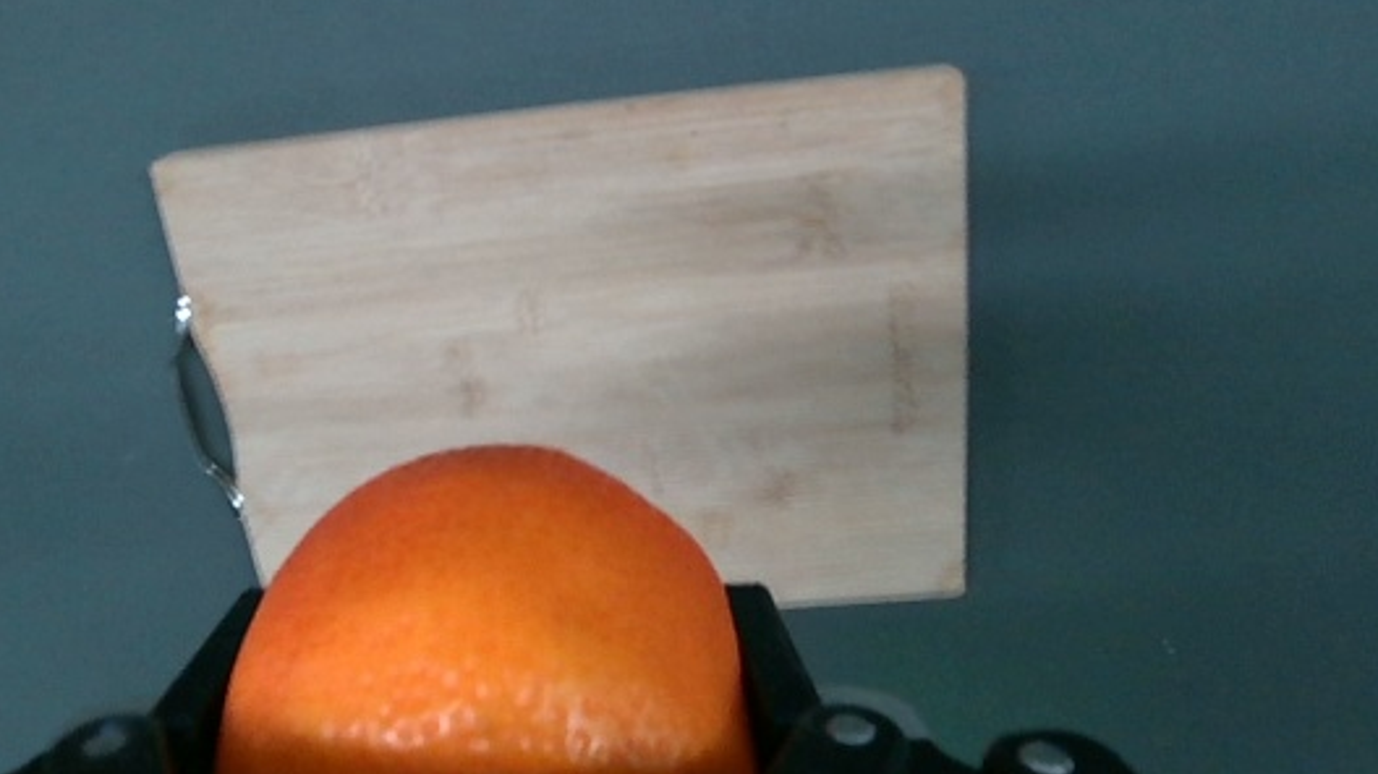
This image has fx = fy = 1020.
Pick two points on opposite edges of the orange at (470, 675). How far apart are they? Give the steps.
Actual size ≈ 6.1 cm
Endpoints: (234, 675), (738, 675)
Size in the image = 738 - 234 = 504 px
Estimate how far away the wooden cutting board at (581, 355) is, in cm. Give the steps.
Actual size ≈ 32.4 cm
Endpoints: (216, 381), (962, 329)
Size in the image = sqrt((962 - 216)^2 + (381 - 329)^2) = 748 px
Distance = focal length * actual size / size in the image = 1020 * 32.4 / 748 = 44.2 cm
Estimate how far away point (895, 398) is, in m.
0.432
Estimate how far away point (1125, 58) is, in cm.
39.0
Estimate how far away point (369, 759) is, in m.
0.108
